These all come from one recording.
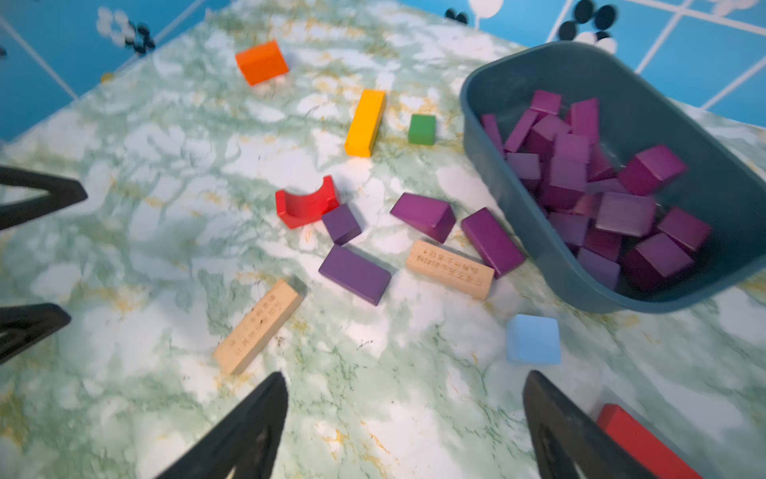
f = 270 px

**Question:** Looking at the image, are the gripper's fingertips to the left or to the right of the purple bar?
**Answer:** left

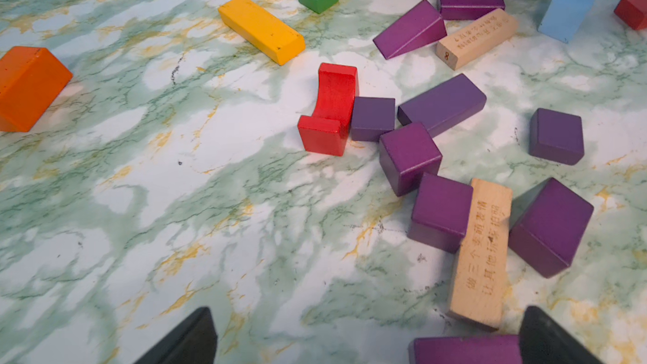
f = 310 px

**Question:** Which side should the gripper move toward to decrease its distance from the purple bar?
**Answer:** right

